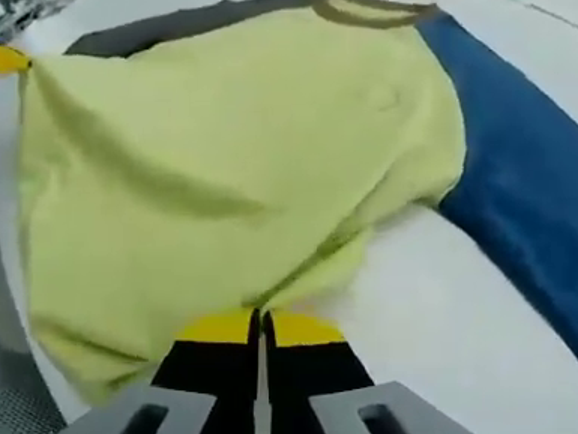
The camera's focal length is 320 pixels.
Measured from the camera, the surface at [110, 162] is 181 millimetres away.
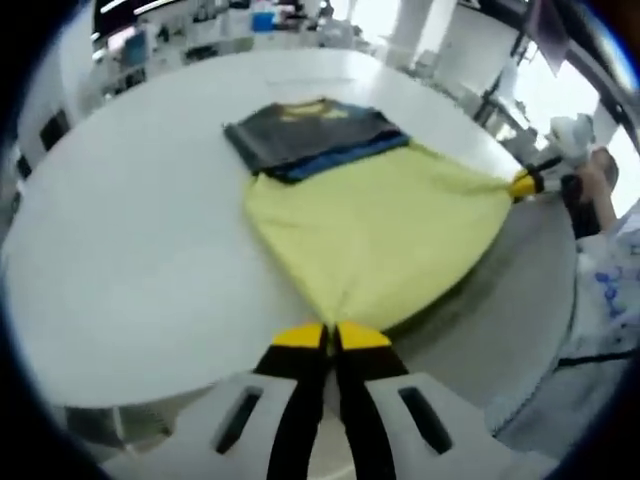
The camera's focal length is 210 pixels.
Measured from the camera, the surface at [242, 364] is 160 millimetres away.
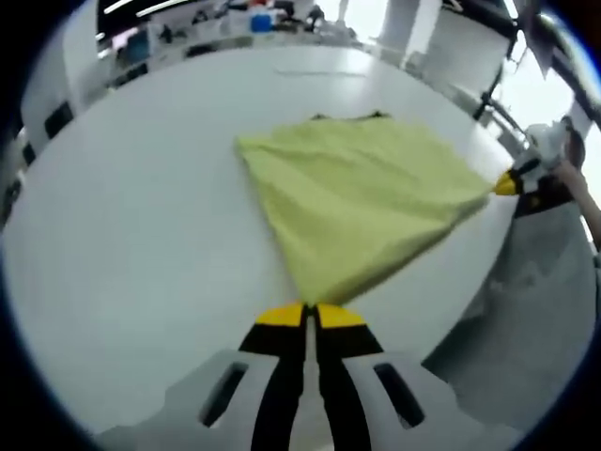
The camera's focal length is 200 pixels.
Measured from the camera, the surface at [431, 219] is 189 millimetres away.
